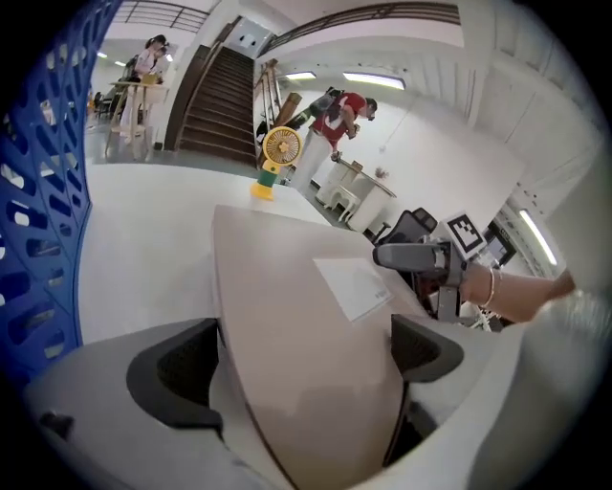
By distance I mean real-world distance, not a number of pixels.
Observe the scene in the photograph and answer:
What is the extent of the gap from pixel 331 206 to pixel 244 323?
7.757 ft

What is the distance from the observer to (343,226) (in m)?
2.065

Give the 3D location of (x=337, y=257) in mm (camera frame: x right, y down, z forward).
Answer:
(33, 13, 152)

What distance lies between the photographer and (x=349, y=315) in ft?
0.325

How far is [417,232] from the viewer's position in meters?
1.494

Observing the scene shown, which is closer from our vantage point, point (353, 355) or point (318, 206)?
point (353, 355)

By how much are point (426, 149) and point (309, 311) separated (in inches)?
107.49

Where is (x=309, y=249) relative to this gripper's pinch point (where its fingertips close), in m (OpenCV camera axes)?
(-0.005, -0.050, 0.029)

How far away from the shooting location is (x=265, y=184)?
308 millimetres

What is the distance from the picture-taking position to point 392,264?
156mm

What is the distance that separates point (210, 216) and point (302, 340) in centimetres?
20.3

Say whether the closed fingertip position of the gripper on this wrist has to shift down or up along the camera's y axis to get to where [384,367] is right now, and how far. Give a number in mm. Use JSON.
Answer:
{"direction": "down", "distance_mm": 46}

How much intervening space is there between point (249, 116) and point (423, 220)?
3430mm

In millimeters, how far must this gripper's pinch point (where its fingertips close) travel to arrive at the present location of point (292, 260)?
46

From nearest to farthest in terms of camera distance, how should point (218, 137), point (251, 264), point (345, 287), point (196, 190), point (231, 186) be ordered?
point (251, 264) < point (345, 287) < point (196, 190) < point (231, 186) < point (218, 137)

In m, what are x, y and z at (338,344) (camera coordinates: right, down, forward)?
(0.019, 0.060, 0.077)

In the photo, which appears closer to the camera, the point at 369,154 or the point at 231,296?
the point at 231,296

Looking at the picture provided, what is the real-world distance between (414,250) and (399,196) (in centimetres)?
234.1

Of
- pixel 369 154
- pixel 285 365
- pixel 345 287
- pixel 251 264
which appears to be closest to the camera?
pixel 285 365

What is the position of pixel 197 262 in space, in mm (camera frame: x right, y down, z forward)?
(-115, 18, 131)

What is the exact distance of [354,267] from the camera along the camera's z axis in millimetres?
154

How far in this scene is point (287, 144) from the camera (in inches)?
10.09

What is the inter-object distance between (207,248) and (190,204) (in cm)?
9.5

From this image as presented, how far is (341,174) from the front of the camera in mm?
2010

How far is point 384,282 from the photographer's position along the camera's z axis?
0.535ft

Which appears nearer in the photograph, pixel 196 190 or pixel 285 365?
pixel 285 365

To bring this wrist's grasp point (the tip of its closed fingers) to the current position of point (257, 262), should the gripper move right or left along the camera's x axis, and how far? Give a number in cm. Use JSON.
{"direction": "left", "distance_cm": 4.2}
